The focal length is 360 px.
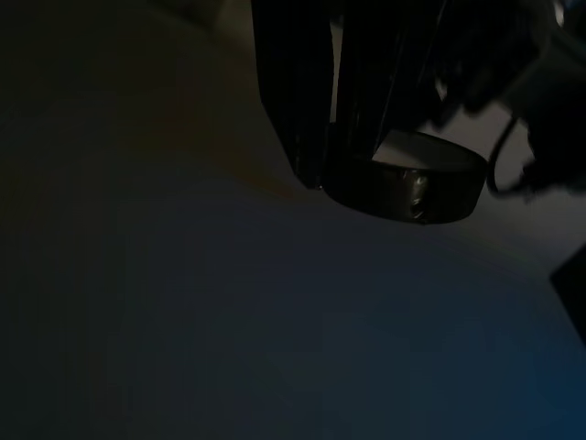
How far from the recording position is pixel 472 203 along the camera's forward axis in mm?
97

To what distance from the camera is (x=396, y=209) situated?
3.42 inches

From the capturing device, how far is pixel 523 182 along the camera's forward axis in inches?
8.30

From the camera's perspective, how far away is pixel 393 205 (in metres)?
0.09

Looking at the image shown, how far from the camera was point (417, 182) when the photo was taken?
3.22 inches

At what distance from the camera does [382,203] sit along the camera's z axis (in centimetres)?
8.7

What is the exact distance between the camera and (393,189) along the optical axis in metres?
0.08

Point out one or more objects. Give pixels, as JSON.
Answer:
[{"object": "dark round ring", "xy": [403, 182]}]
